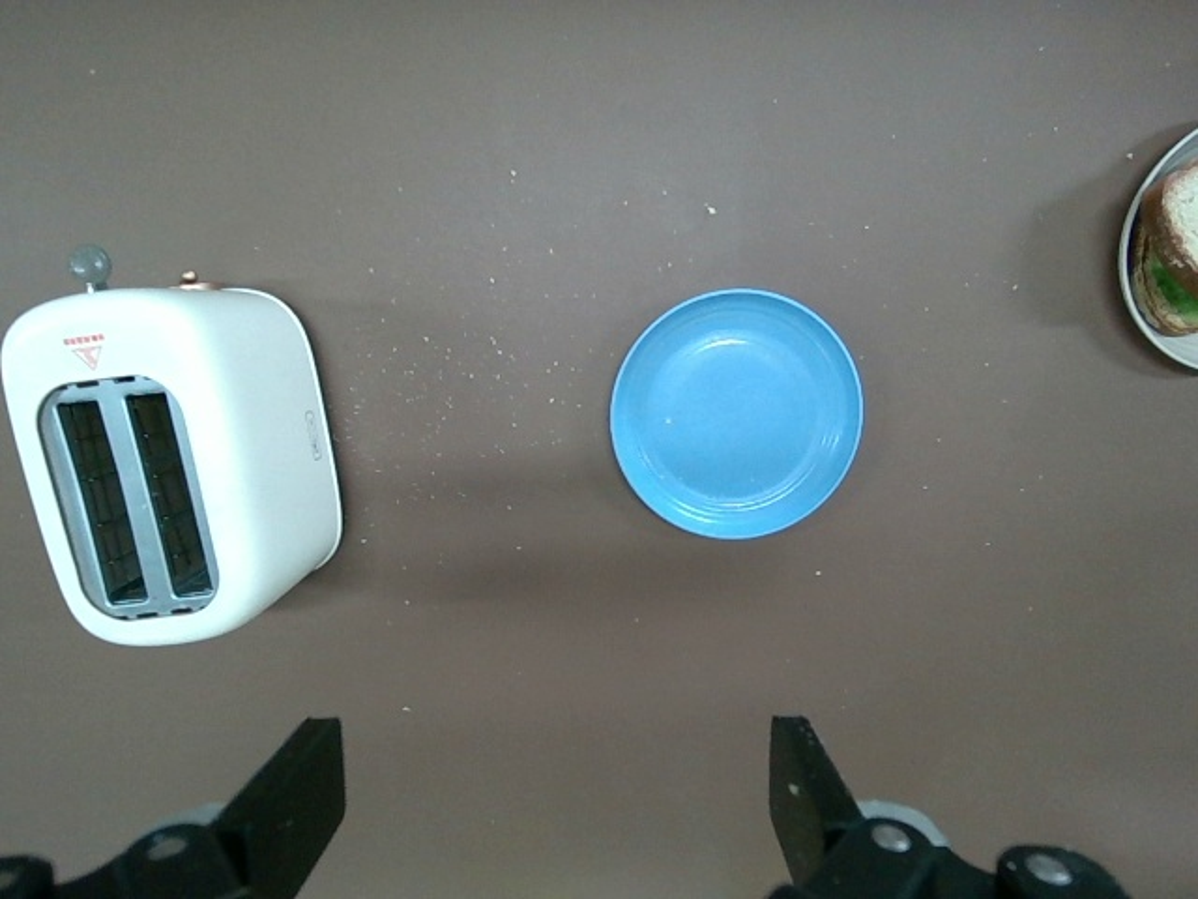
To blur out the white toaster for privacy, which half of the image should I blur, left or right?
left
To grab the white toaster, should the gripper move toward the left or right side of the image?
left
